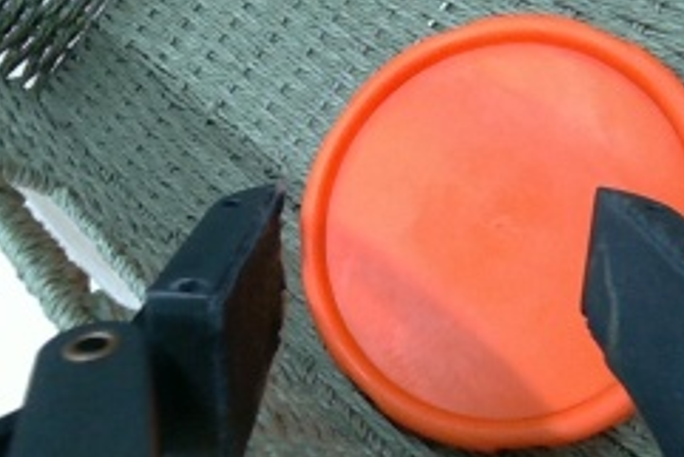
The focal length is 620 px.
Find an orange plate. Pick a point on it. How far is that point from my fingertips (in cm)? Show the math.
Where the fingertips would meet: at (422, 220), depth ≈ 11.2 cm
Orange plate: at (523, 112), depth ≈ 22.3 cm
Ahead = object depth − fingertip depth = 22.3 − 11.2 = 11.1 cm
Right of the fingertips ≈ 4.5 cm
Down from the fingertips ≈ -3.3 cm
Straight-line distance = √(ahead² + right² + down²) = √(11.1² + 4.5² + (-3.3)²) = 12.4 cm
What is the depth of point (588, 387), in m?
0.189
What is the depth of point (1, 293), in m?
0.330
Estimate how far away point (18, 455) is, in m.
0.052
